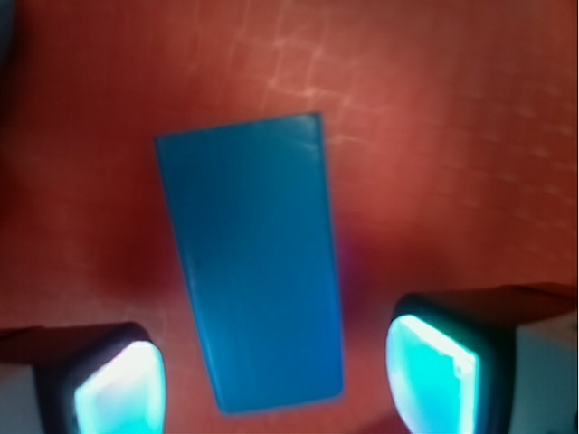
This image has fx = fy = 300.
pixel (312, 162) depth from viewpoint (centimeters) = 5.6
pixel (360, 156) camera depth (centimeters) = 7.3
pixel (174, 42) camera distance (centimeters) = 6.3
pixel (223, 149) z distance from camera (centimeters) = 5.5
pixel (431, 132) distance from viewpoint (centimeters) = 7.2
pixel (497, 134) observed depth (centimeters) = 7.3
